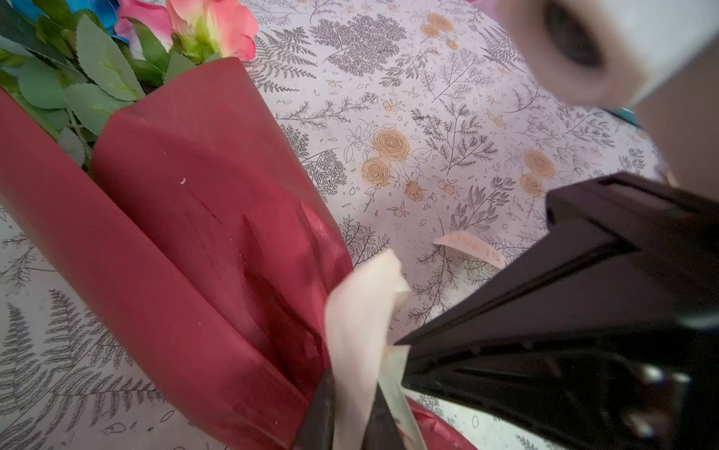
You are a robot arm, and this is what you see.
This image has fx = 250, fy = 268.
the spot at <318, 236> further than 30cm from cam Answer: No.
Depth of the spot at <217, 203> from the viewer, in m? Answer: 0.138m.
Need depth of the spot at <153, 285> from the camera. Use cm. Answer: 10.5cm.
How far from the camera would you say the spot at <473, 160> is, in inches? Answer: 10.7in.
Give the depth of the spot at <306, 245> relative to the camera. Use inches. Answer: 5.1in.
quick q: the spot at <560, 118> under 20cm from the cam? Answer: No.
